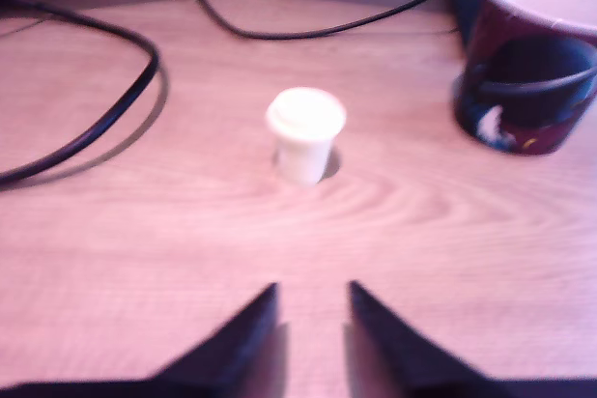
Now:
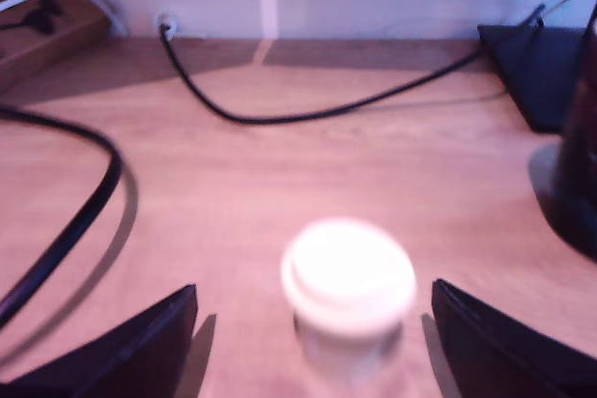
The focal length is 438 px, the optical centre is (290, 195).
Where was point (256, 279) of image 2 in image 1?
[251, 135]
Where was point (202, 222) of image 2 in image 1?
[215, 100]
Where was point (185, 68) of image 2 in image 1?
out of view
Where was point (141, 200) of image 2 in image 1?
[171, 83]
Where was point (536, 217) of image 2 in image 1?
[446, 113]
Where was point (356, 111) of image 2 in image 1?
[336, 35]
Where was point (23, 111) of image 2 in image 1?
[76, 14]
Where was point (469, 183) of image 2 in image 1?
[407, 89]
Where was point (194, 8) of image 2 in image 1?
out of view
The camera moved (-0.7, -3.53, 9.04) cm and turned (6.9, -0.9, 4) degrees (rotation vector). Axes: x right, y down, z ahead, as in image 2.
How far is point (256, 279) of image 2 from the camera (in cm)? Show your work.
Match in image 1: (251, 135)
Lens distortion: small
Corrected for the turn = (251, 135) rotated by (-6.9, 0.9, -4) degrees = (256, 191)
Shift in y = 191 - 279 = -88 px
Pixels from centre = 191 - 195 = -4 px
Depth = (focal length · move down - pixels from centre · move ahead) / shift = (438 · (-3.53) - (-4) · 9.04) / (-88) = (-1546.14 - (-36.16)) / (-88) = -1509.98 / (-88) = 17.2 cm
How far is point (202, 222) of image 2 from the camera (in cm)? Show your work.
Match in image 1: (215, 100)
Lens distortion: small
Corrected for the turn = (215, 100) rotated by (-6.9, 0.9, -4) degrees = (219, 159)
Shift in y = 159 - 222 = -63 px
Pixels from centre = 159 - 195 = -36 px
Depth = (focal length · move down - pixels from centre · move ahead) / shift = (438 · (-3.53) - (-36) · 9.04) / (-63) = (-1546.14 - (-325.44)) / (-63) = -1220.7 / (-63) = 19.4 cm
